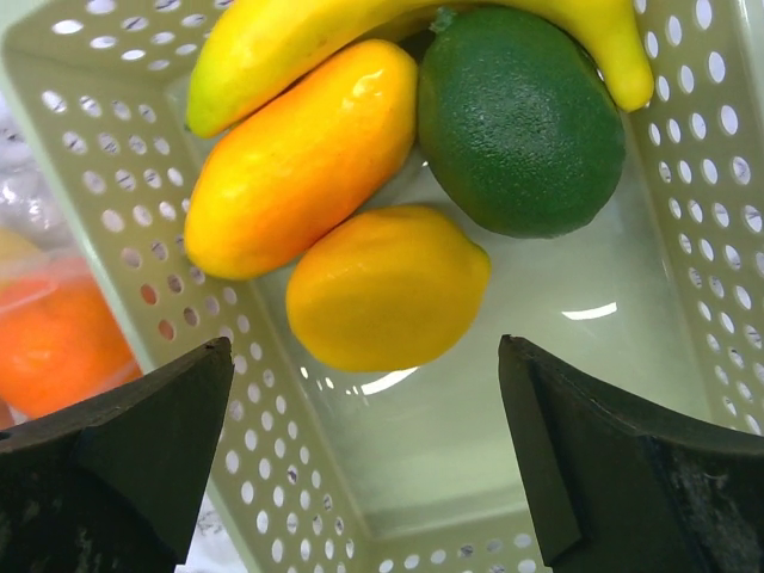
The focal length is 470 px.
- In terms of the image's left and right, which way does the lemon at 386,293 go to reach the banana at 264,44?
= left
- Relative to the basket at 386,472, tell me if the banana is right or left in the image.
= left
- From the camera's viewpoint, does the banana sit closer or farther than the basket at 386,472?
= closer
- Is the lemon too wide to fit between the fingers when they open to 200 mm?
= No
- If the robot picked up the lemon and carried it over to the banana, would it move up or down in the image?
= up
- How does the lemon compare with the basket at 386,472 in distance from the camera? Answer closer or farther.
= closer
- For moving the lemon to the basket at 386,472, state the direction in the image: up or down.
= down
